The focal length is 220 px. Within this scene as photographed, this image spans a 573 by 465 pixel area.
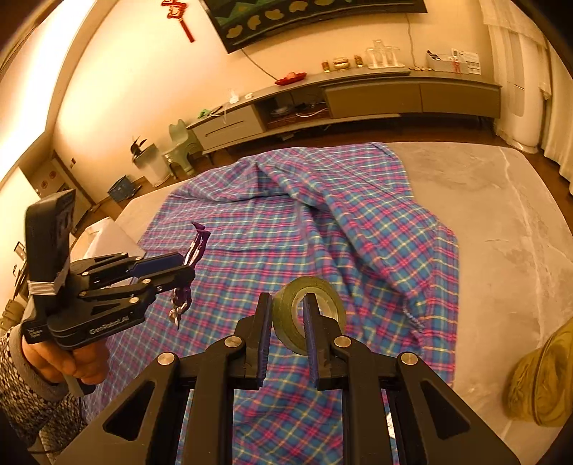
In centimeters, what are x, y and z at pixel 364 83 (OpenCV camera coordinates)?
(43.5, -88.7, 93.1)

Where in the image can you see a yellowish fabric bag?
[544,379]

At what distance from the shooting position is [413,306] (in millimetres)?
157

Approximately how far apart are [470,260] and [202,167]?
2.100 meters

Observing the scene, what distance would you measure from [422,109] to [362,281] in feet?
4.233

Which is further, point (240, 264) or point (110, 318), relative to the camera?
point (240, 264)

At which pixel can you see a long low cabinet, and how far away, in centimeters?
(394, 96), 92.4 centimeters

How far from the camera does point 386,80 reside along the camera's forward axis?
874mm

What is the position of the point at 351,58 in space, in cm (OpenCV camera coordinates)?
(44.1, -124.8, 105.5)

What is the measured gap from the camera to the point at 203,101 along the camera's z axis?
156.6cm

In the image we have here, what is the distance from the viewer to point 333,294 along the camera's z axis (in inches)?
5.14

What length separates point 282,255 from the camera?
0.890 feet

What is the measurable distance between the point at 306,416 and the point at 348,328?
0.291ft

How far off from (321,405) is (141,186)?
3.372m

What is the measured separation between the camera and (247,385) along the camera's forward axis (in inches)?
2.64

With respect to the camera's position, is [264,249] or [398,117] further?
[398,117]

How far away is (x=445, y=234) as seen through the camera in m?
0.192

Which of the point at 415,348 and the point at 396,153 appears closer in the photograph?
the point at 415,348

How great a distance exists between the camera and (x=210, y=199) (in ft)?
1.389
